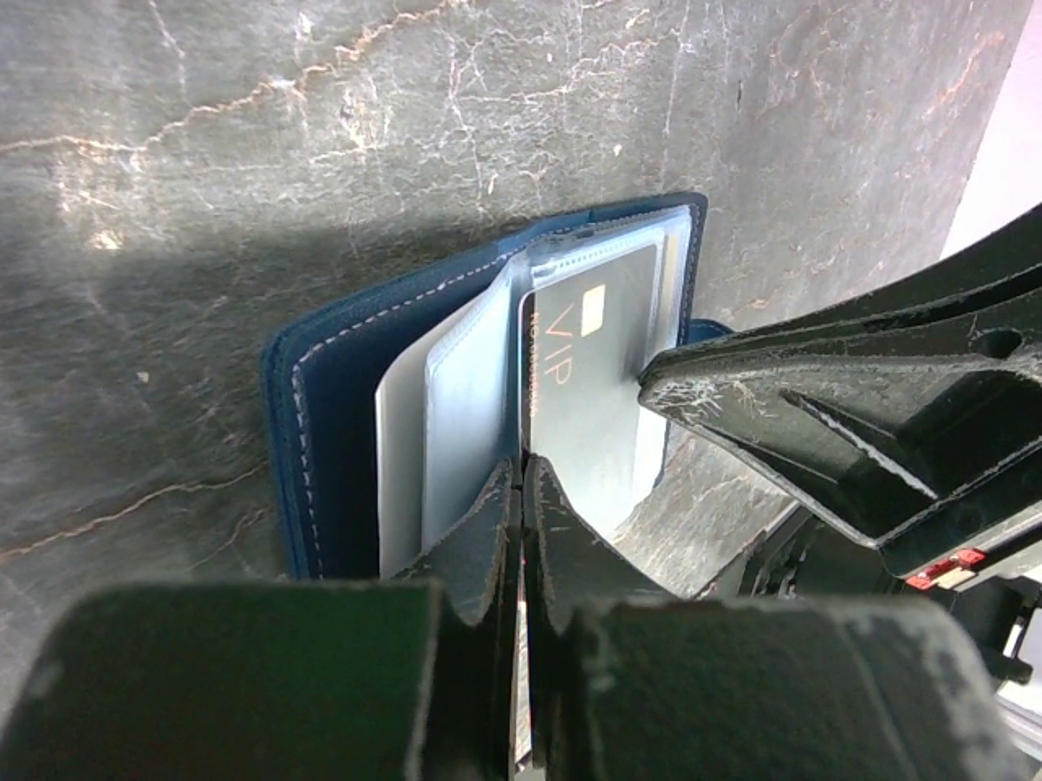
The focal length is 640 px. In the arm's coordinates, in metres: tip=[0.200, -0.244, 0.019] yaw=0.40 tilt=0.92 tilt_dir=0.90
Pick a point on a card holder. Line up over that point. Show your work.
Card holder: at (323, 365)
Spot straight below the gripper: (481, 456)
Gap right in the picture ≈ -0.043 m
Gap up in the picture ≈ 0.042 m
Picture right, in the arm's axes = (cos(yaw), sin(yaw)) = (cos(0.40), sin(0.40)) = (0.921, 0.389)
Picture up, in the arm's axes = (-sin(yaw), cos(yaw)) = (-0.389, 0.921)
Move = gap right × picture right + gap up × picture up = -0.043 × (0.921, 0.389) + 0.042 × (-0.389, 0.921) = (-0.056, 0.022) m
New position = tip + move = (0.200, -0.244) + (-0.056, 0.022) = (0.144, -0.222) m
Length of the move = √((-0.056)² + 0.022²) = 0.060 m
Lined up before the move (within 0.02 m)? 0.060 ≥ 0.02, so no
